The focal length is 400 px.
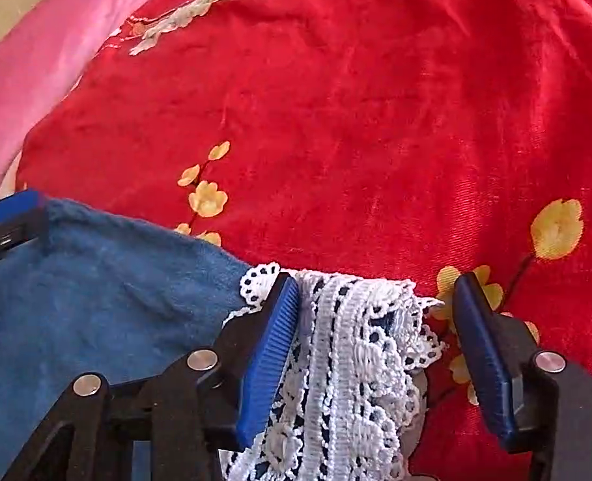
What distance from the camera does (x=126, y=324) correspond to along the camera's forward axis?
15.5cm

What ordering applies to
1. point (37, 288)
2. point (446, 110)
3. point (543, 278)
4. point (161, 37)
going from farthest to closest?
point (161, 37), point (37, 288), point (446, 110), point (543, 278)

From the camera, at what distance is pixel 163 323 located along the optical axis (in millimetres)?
146

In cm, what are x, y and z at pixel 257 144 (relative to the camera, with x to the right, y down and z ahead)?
(-2.0, -4.9, 20.2)

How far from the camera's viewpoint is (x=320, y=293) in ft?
0.36

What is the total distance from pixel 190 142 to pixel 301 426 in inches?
7.40

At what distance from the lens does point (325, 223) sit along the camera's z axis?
14.4 centimetres

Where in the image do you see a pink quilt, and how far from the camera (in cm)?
(79, 35), 68.1 cm

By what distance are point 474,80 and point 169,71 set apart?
10.69 inches

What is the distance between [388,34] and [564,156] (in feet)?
0.43

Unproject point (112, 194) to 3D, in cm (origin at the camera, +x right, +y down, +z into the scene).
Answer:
(-13.2, -2.8, 26.5)

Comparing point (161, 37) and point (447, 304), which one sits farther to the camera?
point (161, 37)

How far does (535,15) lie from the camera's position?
121mm

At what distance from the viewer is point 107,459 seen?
0.06 m

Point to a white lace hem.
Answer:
(346,393)

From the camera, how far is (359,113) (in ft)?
0.55

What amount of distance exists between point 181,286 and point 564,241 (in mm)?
130

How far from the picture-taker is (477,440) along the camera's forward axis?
0.09m
